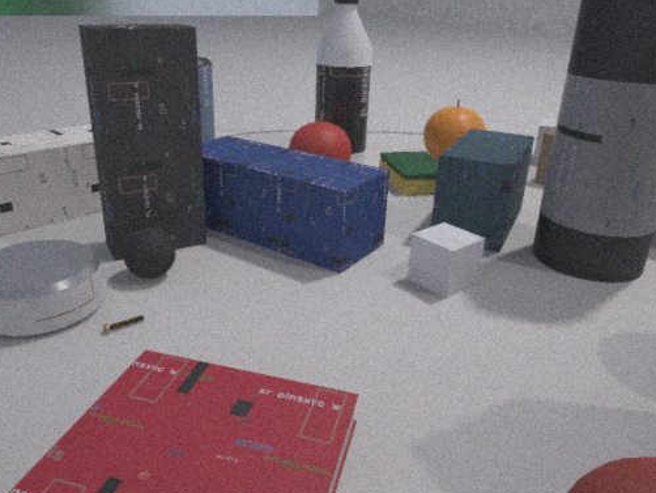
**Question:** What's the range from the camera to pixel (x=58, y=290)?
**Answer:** 34.8 cm.

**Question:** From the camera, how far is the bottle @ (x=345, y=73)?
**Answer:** 68.2 cm.

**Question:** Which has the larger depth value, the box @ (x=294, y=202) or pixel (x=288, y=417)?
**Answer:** The box @ (x=294, y=202).

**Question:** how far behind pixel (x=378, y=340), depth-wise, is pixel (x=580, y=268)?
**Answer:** 8.9 cm.

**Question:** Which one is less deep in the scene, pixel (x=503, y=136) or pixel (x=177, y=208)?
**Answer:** Pixel (x=177, y=208).

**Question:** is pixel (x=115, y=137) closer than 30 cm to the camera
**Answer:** No.

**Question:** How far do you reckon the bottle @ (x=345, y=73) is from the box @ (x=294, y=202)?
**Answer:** 29.2 cm.

